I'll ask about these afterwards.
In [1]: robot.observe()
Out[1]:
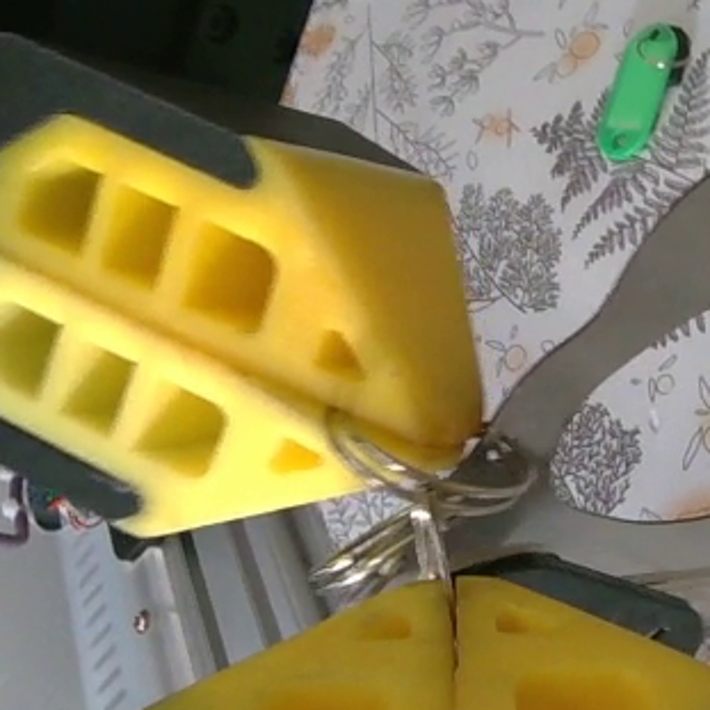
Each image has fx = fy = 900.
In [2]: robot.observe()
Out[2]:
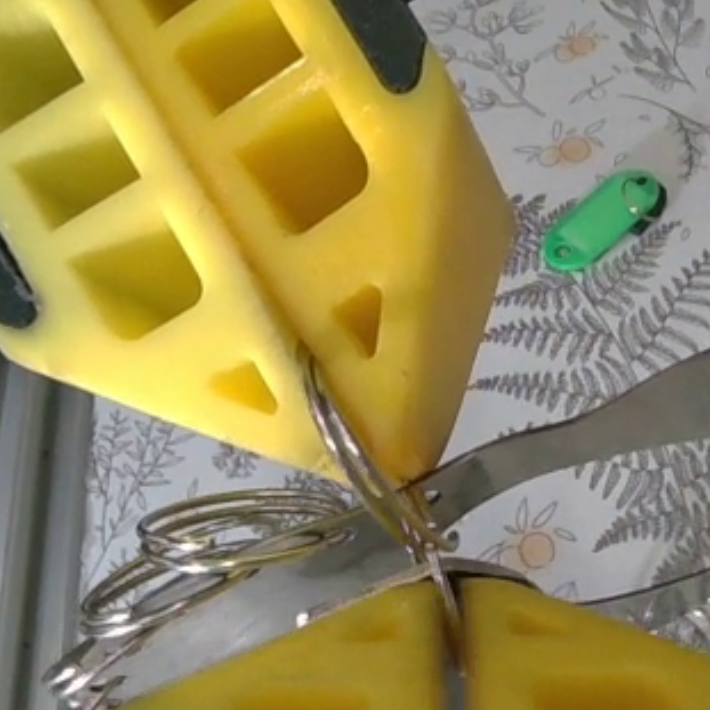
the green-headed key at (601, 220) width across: 2 cm
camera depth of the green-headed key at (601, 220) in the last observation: 31 cm
